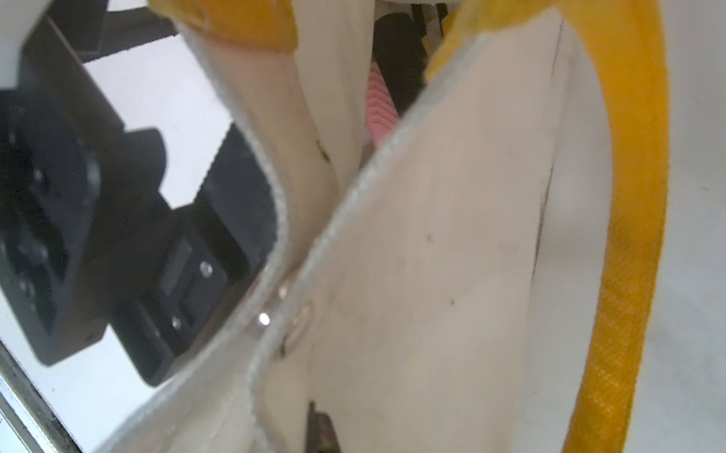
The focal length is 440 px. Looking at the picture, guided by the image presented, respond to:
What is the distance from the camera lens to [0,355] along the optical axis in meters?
0.293

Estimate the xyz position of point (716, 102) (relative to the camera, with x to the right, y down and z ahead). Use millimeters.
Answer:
(193, -66, 278)

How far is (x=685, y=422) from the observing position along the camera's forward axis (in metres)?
0.280

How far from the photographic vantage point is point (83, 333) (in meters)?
0.095

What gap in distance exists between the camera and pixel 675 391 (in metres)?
0.280

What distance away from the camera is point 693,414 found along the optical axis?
28.0 centimetres

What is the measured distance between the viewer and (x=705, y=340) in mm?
280

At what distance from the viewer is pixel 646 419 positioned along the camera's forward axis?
0.922 feet

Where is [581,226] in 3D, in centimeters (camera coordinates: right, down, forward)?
(12.3, -0.1, 28.1)

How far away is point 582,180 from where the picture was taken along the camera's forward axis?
11.04 inches

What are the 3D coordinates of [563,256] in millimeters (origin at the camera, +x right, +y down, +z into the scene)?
(113, 15, 281)

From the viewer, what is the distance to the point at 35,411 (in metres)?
0.290
